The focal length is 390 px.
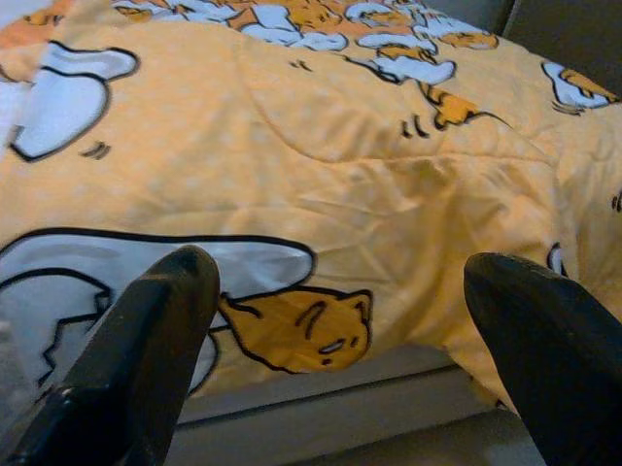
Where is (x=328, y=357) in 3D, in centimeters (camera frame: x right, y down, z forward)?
(1.8, 12.5, 38.1)

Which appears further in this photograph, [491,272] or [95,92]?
[95,92]

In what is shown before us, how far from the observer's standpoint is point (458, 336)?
37.9cm

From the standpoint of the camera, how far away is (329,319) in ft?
1.179

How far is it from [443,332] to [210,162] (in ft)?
0.897

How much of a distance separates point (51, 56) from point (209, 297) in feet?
1.345

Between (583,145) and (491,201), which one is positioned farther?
(583,145)

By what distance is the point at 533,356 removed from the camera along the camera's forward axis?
0.076 m

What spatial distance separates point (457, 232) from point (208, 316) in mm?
300

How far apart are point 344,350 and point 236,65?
0.295 meters

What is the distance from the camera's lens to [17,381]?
13.01 inches

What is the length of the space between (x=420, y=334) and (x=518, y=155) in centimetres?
19.2

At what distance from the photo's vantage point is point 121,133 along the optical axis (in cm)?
33.2

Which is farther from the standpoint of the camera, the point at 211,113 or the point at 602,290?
the point at 602,290

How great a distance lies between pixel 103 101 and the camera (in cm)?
35.1

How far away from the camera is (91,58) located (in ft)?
1.260

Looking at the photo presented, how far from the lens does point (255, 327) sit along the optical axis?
1.139 feet

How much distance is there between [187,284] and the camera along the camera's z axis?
0.270 ft

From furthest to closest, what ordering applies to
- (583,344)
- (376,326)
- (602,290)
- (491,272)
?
(602,290) → (376,326) → (491,272) → (583,344)

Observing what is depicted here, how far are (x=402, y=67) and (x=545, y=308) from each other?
0.516 metres

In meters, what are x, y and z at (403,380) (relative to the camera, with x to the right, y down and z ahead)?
(0.116, 0.187, 0.483)

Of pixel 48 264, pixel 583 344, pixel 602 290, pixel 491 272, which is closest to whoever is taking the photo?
pixel 583 344

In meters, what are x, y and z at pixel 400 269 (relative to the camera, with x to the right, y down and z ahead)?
(0.085, 0.038, 0.366)
